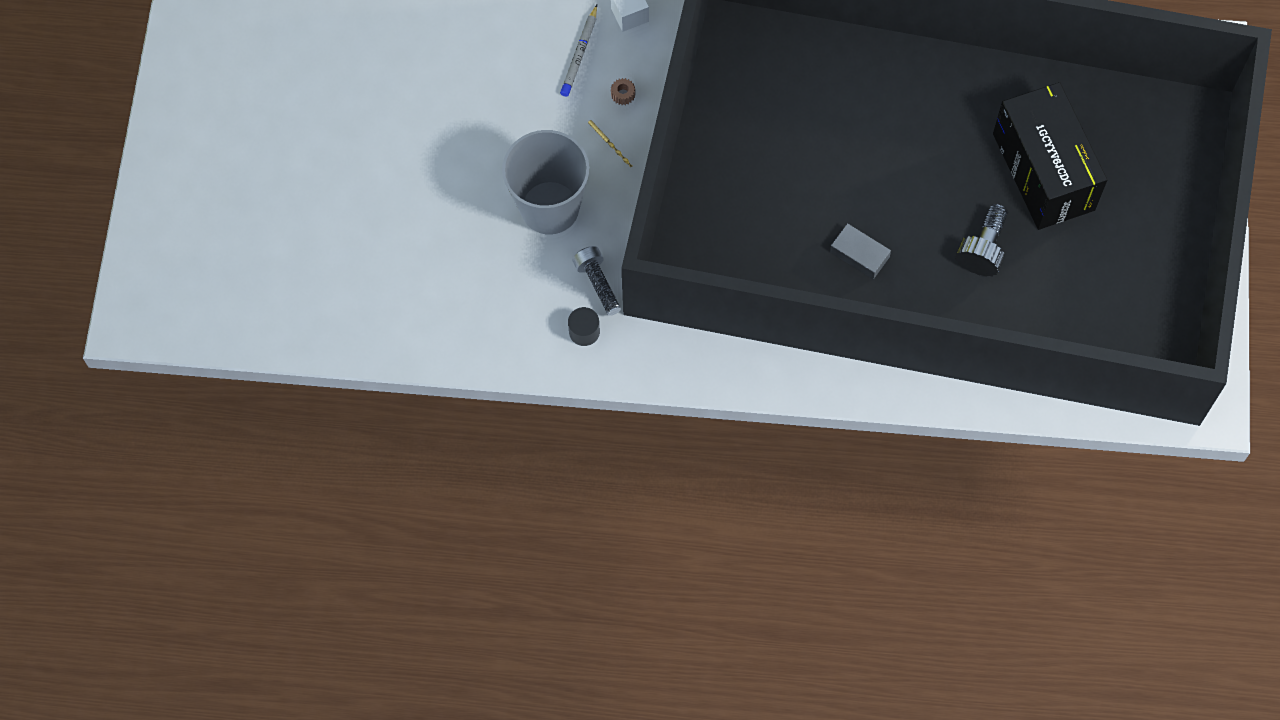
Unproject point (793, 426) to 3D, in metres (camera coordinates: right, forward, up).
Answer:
(0.214, 3.218, -0.093)

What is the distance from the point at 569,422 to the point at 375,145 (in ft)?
2.741

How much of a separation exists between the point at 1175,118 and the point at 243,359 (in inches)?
40.20

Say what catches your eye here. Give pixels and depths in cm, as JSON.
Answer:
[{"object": "cap", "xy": [584, 326], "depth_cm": 236.3}, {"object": "pen", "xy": [579, 53], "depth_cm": 250.1}]

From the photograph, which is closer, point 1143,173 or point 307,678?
point 1143,173

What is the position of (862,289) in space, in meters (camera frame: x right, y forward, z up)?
(0.232, 2.402, 0.073)

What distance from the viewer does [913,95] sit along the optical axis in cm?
248.5

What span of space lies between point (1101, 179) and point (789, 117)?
1.119ft

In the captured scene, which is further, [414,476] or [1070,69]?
[414,476]

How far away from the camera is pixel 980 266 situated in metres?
2.387

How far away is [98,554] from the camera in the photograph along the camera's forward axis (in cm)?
316.0

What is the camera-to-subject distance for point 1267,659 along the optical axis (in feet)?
10.133

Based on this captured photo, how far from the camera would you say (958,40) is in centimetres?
250.4

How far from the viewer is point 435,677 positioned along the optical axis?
10.142 ft

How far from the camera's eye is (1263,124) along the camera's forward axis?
338.4 cm

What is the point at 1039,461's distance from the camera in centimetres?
319.5

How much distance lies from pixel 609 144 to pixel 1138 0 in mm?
1303
